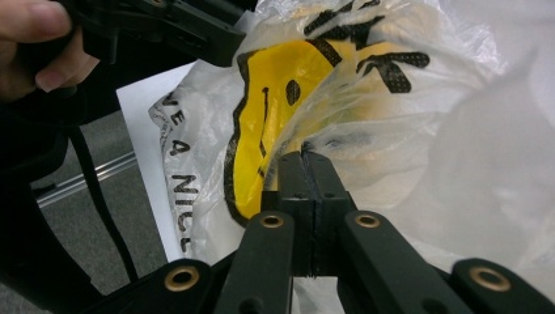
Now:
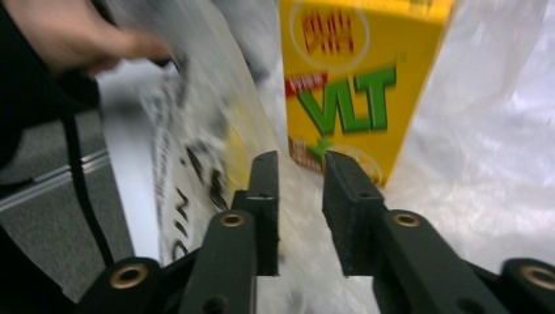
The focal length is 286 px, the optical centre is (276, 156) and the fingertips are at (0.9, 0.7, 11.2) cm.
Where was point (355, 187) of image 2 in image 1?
[322, 187]
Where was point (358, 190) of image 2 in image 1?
[324, 190]
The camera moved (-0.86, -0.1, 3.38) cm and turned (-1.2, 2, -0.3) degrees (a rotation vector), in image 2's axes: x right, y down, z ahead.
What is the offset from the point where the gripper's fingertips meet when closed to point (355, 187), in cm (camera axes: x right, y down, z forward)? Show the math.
Same point in image 1: (322, 187)
Lens distortion: small
Corrected for the turn = (322, 187) rotated by (1.2, -2, 0.3) degrees = (312, 181)
Disparity in x = 312 - 355 = -43 px
Pixels from centre = 312 - 276 = 36 px
Depth = (focal length * move right - pixels from centre * move ahead) / disparity = (286 * (-0.86) - 36 * 3.38) / (-43) = (-245.96 - 121.68) / (-43) = -367.64 / (-43) = 8.5 cm
Right of the camera = (x - centre x) * depth / focal length = (355 - 276) * 8.5 / 286 = 2.3 cm
Down from the camera = (y - centre y) * depth / focal length = (187 - 156) * 8.5 / 286 = 0.9 cm
Offset = (right, down, depth) - fingertips = (2.3, 0.9, 8.5) - (0.9, 0.7, 11.2) = (1.4, 0.2, -2.7) cm
Between the fingers? maybe
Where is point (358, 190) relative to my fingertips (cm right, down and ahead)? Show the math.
Same point in image 1: (324, 190)
Lens distortion: small
Corrected for the turn = (324, 190) rotated by (1.2, -2, 0.3) degrees = (314, 184)
Disparity in x = 314 - 358 = -44 px
Pixels from centre = 314 - 276 = 38 px
Depth = (focal length * move right - pixels from centre * move ahead) / disparity = (286 * (-0.86) - 38 * 3.38) / (-44) = (-245.96 - 128.44) / (-44) = -374.4 / (-44) = 8.5 cm
Right of the camera = (x - centre x) * depth / focal length = (358 - 276) * 8.5 / 286 = 2.4 cm
Down from the camera = (y - centre y) * depth / focal length = (190 - 156) * 8.5 / 286 = 1.0 cm
Offset = (right, down, depth) - fingertips = (2.4, 1.0, 8.5) - (0.9, 0.7, 11.2) = (1.5, 0.3, -2.7) cm
Between the fingers? maybe
